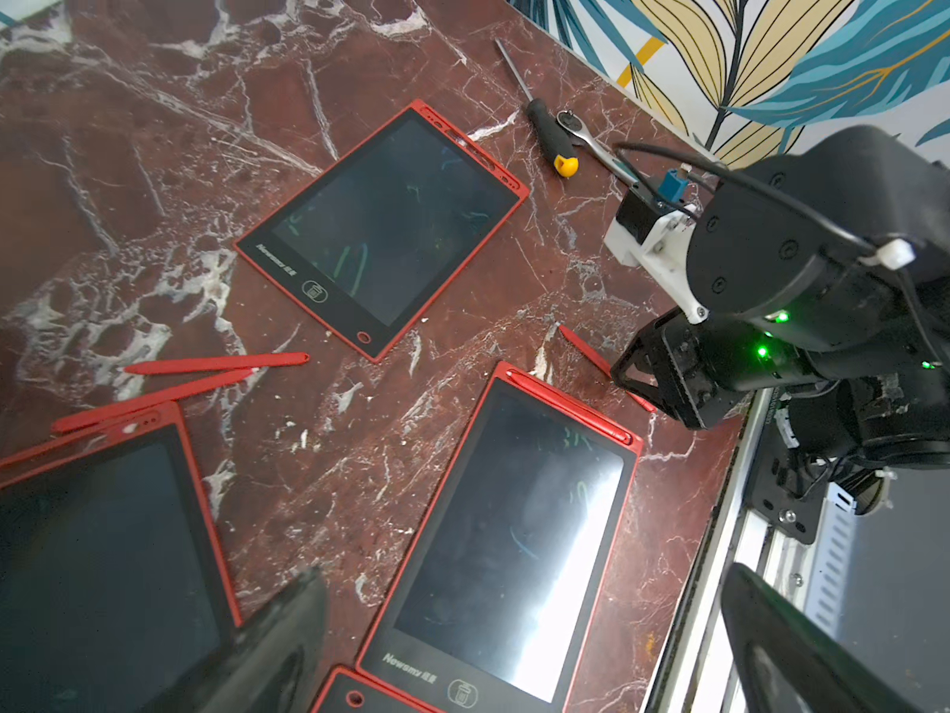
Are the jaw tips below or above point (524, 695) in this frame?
above
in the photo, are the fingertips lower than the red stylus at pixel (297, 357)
yes
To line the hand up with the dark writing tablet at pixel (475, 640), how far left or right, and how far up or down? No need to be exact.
3 cm left, 20 cm down
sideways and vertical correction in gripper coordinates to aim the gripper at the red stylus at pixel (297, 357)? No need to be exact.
17 cm left, 5 cm down
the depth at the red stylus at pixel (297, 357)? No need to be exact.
30 cm
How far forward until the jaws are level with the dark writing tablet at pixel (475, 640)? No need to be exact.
10 cm
